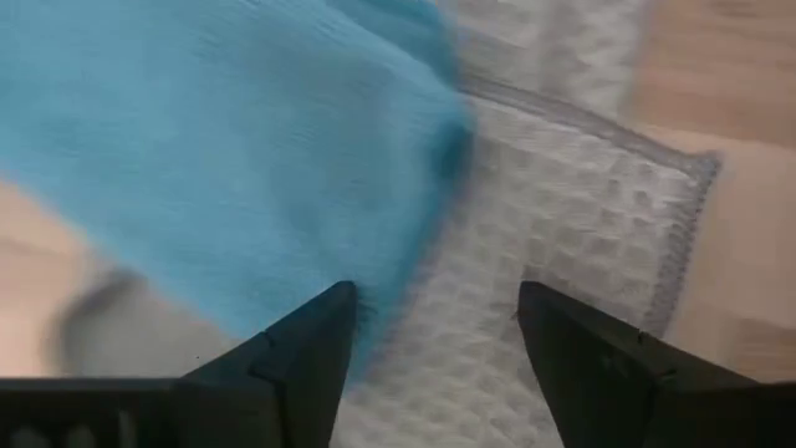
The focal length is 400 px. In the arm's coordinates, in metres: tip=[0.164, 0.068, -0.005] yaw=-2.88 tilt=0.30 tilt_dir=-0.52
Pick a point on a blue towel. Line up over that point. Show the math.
Blue towel: pixel (236, 131)
Spot straight below the gripper: (442, 281)
Error right in the picture ≈ -0.066 m
Error up in the picture ≈ 0.046 m
Picture right, in the arm's axes = (cos(yaw), sin(yaw)) = (cos(-2.88), sin(-2.88)) = (-0.966, -0.259)
Picture up, in the arm's axes = (-sin(yaw), cos(yaw)) = (0.259, -0.966)
Move = error right × picture right + error up × picture up = -0.066 × (-0.966, -0.259) + 0.046 × (0.259, -0.966) = (0.076, -0.027) m
Target = tip + move = (0.164, 0.068) + (0.076, -0.027) = (0.240, 0.041) m
Length of the move = √(0.076² + (-0.027)²) = 0.081 m
Already lined up (within 0.02 m)? 0.081 ≥ 0.02, so no
